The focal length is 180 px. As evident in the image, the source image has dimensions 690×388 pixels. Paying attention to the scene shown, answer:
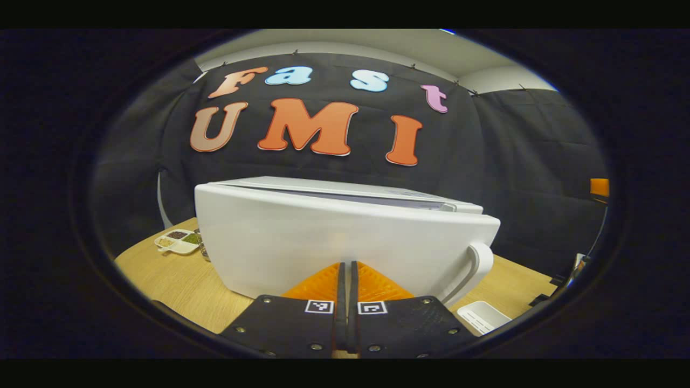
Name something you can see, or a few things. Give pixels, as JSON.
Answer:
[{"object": "wooden table", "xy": [178, 280]}]

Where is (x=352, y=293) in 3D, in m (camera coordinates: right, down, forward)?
(0.005, 0.075, 0.100)

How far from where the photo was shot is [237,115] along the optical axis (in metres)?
0.565

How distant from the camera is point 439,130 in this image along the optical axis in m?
0.669

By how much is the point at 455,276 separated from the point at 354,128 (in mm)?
658

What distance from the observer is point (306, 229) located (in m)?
0.150

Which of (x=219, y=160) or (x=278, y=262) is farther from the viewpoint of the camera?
(x=219, y=160)

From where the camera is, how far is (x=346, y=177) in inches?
26.29

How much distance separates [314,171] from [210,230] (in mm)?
523

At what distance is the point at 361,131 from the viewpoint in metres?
0.654

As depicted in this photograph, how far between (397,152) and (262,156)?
1.819 feet

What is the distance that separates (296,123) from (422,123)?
556mm

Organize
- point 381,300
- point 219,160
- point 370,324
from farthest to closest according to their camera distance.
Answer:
point 219,160 > point 381,300 > point 370,324

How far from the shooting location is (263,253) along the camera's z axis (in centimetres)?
16.5

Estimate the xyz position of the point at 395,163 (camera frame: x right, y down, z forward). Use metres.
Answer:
(0.206, -0.157, 0.676)

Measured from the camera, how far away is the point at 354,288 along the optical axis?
0.108 meters

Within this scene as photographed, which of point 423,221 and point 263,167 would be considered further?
point 263,167

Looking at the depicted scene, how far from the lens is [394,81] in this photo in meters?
0.645
